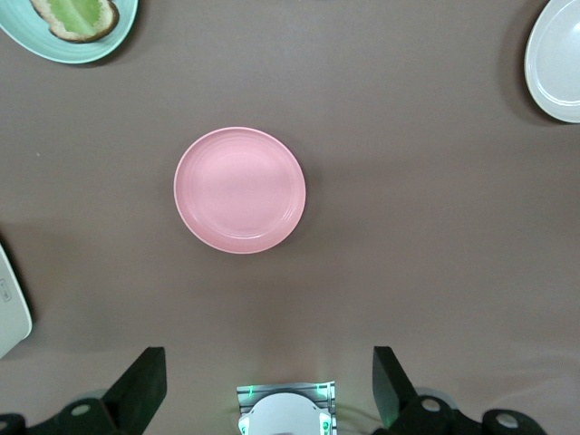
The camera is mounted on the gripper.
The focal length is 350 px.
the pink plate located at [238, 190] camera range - 21.7 inches.
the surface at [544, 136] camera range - 21.0 inches.
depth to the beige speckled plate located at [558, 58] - 19.2 inches.
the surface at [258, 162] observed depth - 21.1 inches.
